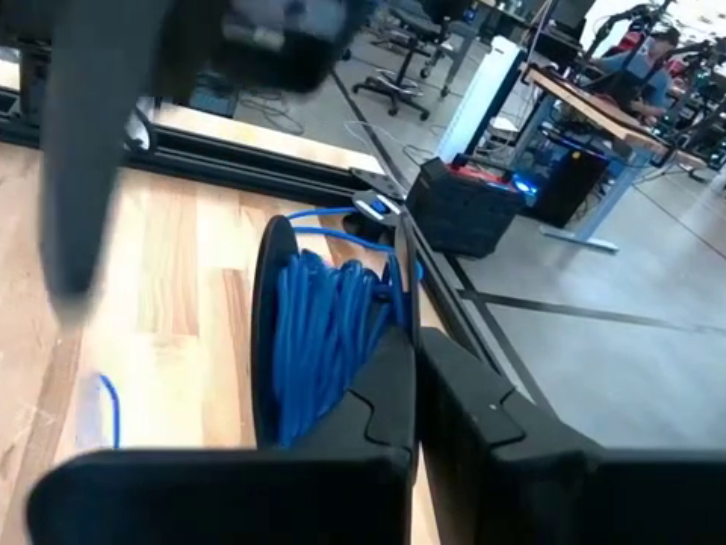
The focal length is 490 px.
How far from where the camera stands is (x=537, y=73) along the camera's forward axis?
10.735 feet

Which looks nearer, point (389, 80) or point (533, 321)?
point (533, 321)

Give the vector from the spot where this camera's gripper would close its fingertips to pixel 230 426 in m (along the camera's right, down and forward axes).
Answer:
(-0.092, 0.077, 0.189)

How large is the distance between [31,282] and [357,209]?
0.31 m

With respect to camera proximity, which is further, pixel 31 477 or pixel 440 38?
pixel 440 38

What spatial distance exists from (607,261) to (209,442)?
3.37 m

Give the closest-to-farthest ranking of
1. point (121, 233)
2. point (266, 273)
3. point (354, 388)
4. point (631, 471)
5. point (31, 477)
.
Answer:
point (631, 471)
point (354, 388)
point (266, 273)
point (31, 477)
point (121, 233)

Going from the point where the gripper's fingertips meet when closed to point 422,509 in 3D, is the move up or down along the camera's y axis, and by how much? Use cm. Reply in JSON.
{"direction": "down", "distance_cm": 13.1}

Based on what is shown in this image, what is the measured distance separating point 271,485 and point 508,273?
2.58 meters

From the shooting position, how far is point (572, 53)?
351.6 cm

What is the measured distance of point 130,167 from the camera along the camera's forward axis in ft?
1.56

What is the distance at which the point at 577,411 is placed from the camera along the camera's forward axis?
1807mm

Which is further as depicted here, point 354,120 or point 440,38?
point 440,38

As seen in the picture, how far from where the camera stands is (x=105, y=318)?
0.33 m

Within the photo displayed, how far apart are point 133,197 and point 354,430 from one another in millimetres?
443

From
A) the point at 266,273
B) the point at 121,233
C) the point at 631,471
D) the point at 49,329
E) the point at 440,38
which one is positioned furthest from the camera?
the point at 440,38

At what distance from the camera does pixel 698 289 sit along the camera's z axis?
3.40 m

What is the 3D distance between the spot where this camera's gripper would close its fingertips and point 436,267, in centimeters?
41.0

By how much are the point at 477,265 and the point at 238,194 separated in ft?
6.67

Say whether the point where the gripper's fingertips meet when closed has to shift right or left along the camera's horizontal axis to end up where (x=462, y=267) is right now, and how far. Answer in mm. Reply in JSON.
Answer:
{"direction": "right", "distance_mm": 470}

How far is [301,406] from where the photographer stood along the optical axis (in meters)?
0.12

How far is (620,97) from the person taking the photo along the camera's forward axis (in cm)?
329.0

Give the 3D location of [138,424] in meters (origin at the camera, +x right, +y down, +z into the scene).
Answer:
(-0.128, 0.087, 0.277)

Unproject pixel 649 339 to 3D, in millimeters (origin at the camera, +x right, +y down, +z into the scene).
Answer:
(1496, 351, 2510)

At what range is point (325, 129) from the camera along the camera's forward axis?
307.9 cm

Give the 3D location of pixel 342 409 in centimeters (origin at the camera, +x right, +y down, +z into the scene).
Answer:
(-0.3, 1.9, 6.7)

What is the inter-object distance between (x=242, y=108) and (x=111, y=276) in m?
2.73
